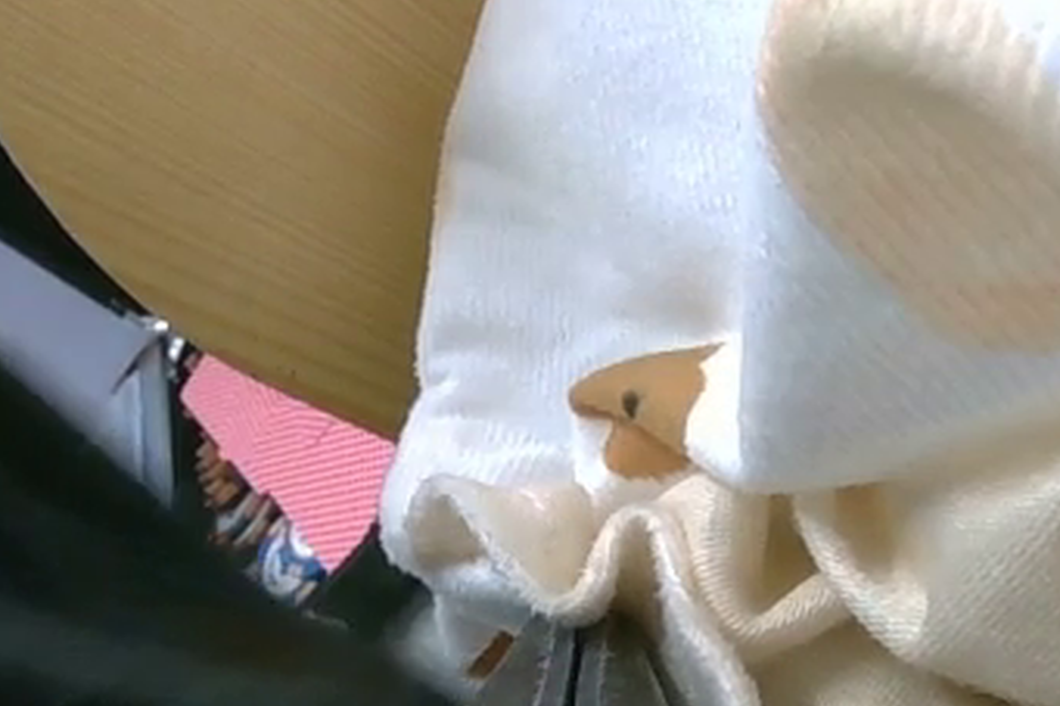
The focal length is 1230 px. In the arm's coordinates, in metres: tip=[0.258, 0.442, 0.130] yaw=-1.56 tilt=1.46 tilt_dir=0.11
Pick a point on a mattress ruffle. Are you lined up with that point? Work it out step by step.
Mattress ruffle: pixel (669, 542)
Going straight down, the gripper lands at: (587, 639)
Gap right in the image ≈ 0.025 m
Gap up in the image ≈ 0.000 m
Image right, in the arm's axes = (cos(yaw), sin(yaw)) = (cos(-1.56), sin(-1.56)) = (0.011, -1.000)
Image up, in the arm's axes = (-sin(yaw), cos(yaw)) = (1.000, 0.011)
Move = gap right × image right + gap up × image up = 0.025 × (0.011, -1.000) + 0.000 × (1.000, 0.011) = (0.000, -0.025) m
Target = tip + move = (0.258, 0.442) + (0.000, -0.025) = (0.258, 0.417) m
Distance to move = √(0.000² + (-0.025)²) = 0.025 m
Lined up (within 0.02 m)? 0.025 ≥ 0.02, so no
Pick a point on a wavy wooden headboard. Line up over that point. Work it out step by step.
Wavy wooden headboard: pixel (141, 29)
Going straight down, the gripper lands at: (587, 639)
Gap right in the image ≈ -0.026 m
Gap up in the image ≈ 0.079 m
Image right, in the arm's axes = (cos(yaw), sin(yaw)) = (cos(-1.56), sin(-1.56)) = (0.011, -1.000)
Image up, in the arm's axes = (-sin(yaw), cos(yaw)) = (1.000, 0.011)
Move = gap right × image right + gap up × image up = -0.026 × (0.011, -1.000) + 0.079 × (1.000, 0.011) = (0.079, 0.027) m
Target = tip + move = (0.258, 0.442) + (0.079, 0.027) = (0.337, 0.469) m
Distance to move = √(0.079² + 0.027²) = 0.083 m
Already lined up (within 0.02 m)? 0.083 ≥ 0.02, so no
